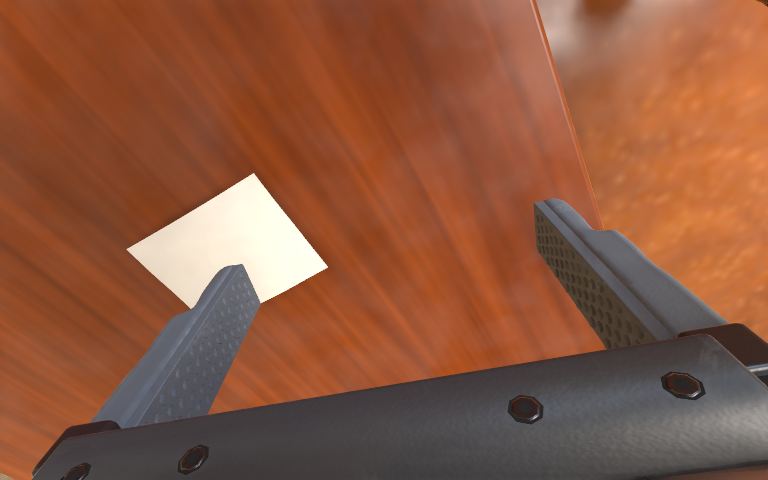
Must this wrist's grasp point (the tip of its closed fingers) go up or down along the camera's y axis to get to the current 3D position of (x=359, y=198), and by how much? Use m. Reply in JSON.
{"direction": "up", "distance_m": 0.029}

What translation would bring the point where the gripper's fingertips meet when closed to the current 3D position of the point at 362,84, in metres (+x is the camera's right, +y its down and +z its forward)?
(-0.012, -0.080, 0.035)

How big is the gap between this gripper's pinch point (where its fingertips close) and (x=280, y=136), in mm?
91

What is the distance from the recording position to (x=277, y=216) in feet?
0.719

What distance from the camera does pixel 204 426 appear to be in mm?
66

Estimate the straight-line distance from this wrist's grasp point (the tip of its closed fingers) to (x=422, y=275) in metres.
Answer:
0.099

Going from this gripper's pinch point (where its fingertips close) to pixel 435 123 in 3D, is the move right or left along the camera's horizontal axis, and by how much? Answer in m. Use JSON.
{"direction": "right", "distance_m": 0.024}

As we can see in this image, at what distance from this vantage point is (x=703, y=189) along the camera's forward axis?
1.123 metres

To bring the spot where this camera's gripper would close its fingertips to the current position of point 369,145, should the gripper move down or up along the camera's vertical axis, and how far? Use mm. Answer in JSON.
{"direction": "up", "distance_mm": 55}

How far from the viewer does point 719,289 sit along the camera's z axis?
132.3 cm

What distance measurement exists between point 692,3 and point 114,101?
3.813 feet

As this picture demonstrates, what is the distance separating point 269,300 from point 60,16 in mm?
169

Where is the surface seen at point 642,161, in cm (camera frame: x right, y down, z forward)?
(69.7, -21.2, 106.7)

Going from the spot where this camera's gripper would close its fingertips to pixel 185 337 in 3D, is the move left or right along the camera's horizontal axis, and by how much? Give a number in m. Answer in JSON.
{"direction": "left", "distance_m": 0.060}

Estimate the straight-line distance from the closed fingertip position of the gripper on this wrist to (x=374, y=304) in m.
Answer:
0.111

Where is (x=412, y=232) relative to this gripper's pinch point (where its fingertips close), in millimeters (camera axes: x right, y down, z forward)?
(15, -11, 79)

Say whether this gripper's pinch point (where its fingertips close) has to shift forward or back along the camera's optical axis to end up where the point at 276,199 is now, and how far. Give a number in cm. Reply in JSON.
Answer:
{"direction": "forward", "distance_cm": 6.3}

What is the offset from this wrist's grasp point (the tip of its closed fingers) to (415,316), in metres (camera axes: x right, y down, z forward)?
(0.020, 0.045, 0.112)

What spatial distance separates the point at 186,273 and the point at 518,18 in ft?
0.724

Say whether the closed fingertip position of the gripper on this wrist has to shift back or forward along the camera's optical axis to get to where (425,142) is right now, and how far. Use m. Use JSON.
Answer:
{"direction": "forward", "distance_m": 0.052}
